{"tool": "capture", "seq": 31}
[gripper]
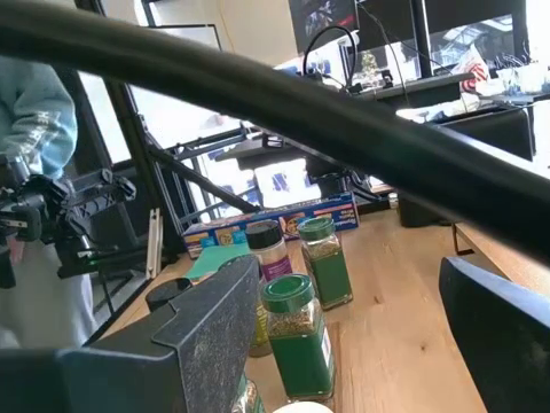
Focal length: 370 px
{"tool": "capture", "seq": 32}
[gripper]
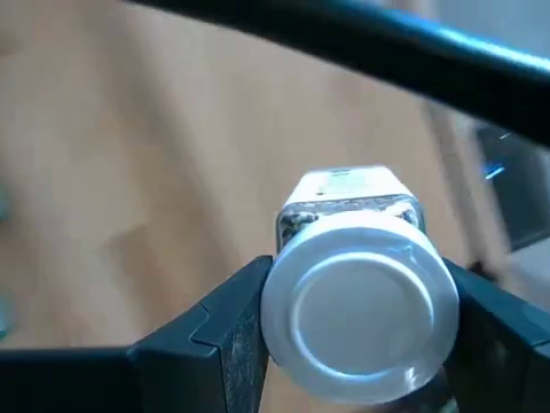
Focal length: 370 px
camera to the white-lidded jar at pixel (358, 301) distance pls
Approximately 8.0 cm

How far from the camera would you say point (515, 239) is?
Approximately 37.3 cm

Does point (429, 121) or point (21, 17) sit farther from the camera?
Point (21, 17)

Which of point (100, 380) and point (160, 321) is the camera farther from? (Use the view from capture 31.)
Point (160, 321)

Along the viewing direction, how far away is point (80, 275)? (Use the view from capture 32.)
Approximately 36.9 cm

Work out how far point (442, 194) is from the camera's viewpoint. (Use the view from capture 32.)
Approximately 30.7 cm

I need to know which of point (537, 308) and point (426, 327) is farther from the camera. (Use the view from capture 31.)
Point (426, 327)

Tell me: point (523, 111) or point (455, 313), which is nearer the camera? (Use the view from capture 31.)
Point (455, 313)

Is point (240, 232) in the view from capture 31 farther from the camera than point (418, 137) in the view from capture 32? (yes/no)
Yes

